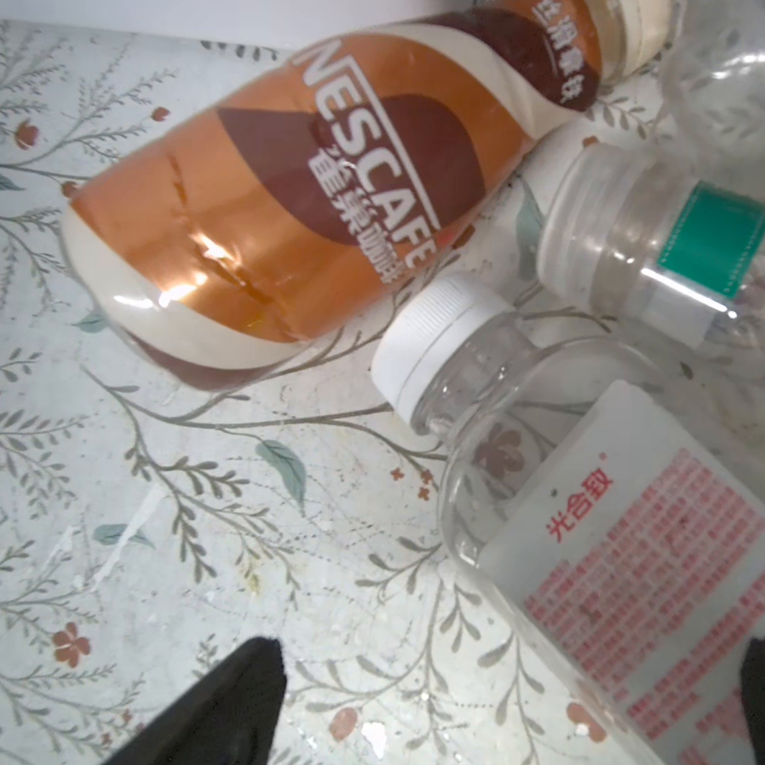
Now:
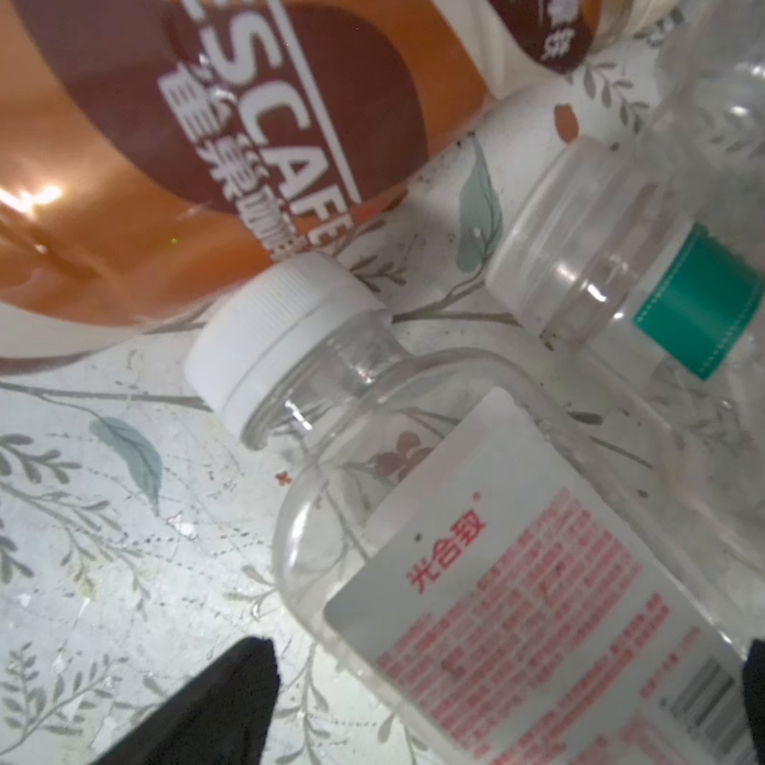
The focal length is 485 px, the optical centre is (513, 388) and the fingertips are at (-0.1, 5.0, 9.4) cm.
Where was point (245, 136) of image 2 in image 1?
[361, 189]
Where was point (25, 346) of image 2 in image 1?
[228, 354]
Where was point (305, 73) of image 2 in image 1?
[395, 139]
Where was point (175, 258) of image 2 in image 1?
[320, 283]
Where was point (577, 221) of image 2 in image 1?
[596, 202]
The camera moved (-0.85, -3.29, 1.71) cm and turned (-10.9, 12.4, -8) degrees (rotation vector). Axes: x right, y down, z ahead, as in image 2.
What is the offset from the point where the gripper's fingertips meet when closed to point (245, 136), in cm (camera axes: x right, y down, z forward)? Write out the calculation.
Same point in image 1: (361, 189)
Lens distortion: small
Without the rotation = (361, 189) rotated by (10.9, -12.4, 8) degrees = (253, 10)
Disparity in y = 10 - 136 = -126 px
Pixels from centre = 10 - 388 = -378 px
Depth = (focal length * move down - pixels from centre * move ahead) / disparity = (485 * (-3.29) - (-378) * 1.71) / (-126) = (-1595.65 - (-646.38)) / (-126) = -949.27 / (-126) = 7.5 cm
Right of the camera: about -4.2 cm
Down from the camera: about -3.7 cm
From the fingertips = (right, down, depth) - fingertips = (-4.2, -3.7, 7.5) - (-0.1, 5.0, 9.4) = (-4.1, -8.7, -1.9) cm
Between the fingers? no
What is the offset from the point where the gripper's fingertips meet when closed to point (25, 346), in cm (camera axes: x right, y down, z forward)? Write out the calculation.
Same point in image 1: (228, 354)
Lens distortion: small
Without the rotation = (228, 354) rotated by (10.9, -12.4, 8) degrees = (62, 186)
Disparity in y = 186 - 346 = -160 px
Pixels from centre = 186 - 388 = -202 px
Depth = (focal length * move down - pixels from centre * move ahead) / disparity = (485 * (-3.29) - (-202) * 1.71) / (-160) = (-1595.65 - (-345.42)) / (-160) = -1250.23 / (-160) = 7.8 cm
Right of the camera = (x - centre x) * depth / focal length = (25 - 513) * 7.8 / 485 = -7.8 cm
Down from the camera = (y - centre y) * depth / focal length = (346 - 388) * 7.8 / 485 = -0.7 cm
From the fingertips = (right, down, depth) - fingertips = (-7.8, -0.7, 7.8) - (-0.1, 5.0, 9.4) = (-7.7, -5.7, -1.6) cm
Between the fingers? no
